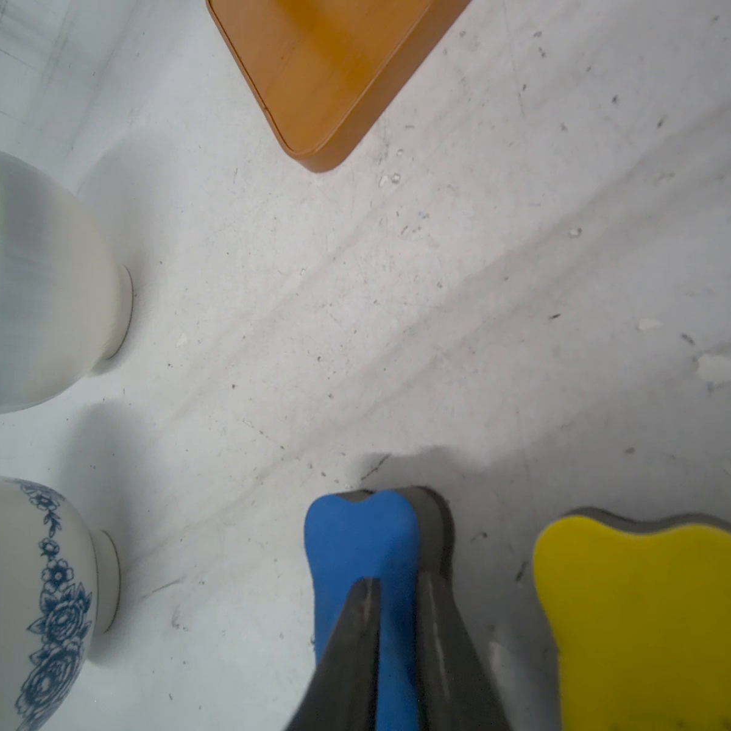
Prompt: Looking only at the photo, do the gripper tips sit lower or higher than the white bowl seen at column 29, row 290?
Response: In the photo, the gripper tips appear lower than the white bowl seen at column 29, row 290.

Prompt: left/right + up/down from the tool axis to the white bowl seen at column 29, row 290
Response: The in-plane displacement between the gripper axis and the white bowl seen at column 29, row 290 amounts to 6.1 in left and 1.5 in up.

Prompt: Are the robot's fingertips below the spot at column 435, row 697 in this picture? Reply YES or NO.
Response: NO.

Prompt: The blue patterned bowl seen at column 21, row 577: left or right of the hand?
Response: In the photo, the blue patterned bowl seen at column 21, row 577 is found to the left of the gripper.

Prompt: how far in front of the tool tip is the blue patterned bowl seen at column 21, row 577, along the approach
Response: Projected onto the approach axis, the distance from the fingertips to the blue patterned bowl seen at column 21, row 577 comes to 1.6 in.

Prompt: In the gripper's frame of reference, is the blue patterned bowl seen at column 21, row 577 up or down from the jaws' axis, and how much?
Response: For the arm to point straight at the blue patterned bowl seen at column 21, row 577, its up/down shift in the gripper's frame is 1.9 in down.

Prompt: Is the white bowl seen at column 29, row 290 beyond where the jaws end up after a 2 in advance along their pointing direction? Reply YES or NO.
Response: YES

